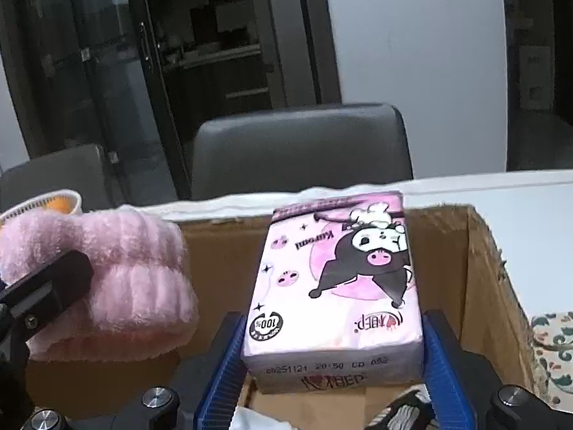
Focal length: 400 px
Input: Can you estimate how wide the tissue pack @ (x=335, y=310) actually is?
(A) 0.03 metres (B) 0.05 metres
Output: B
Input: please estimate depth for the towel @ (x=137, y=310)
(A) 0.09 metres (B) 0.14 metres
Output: B
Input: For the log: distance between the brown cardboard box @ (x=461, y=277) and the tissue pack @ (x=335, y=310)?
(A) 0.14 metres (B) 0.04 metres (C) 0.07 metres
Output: A
